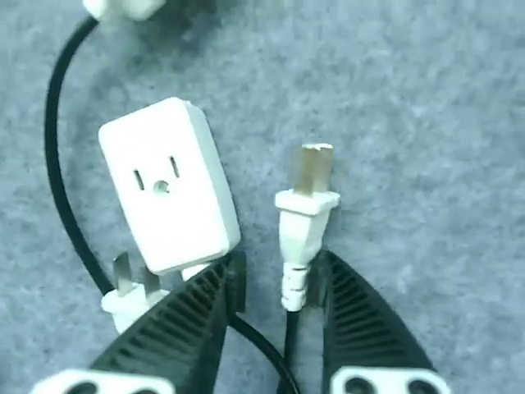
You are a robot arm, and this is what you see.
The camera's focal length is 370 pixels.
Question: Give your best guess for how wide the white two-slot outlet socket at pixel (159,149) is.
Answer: Maybe 3.2cm.

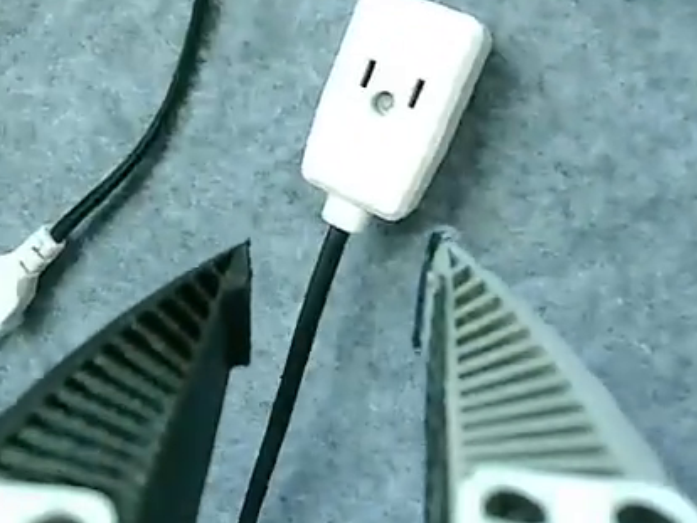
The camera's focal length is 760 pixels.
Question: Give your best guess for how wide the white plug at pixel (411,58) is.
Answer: Maybe 3.1cm.

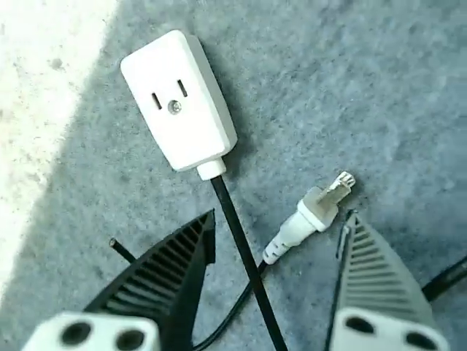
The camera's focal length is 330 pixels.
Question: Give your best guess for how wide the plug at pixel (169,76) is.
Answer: Maybe 3.3cm.

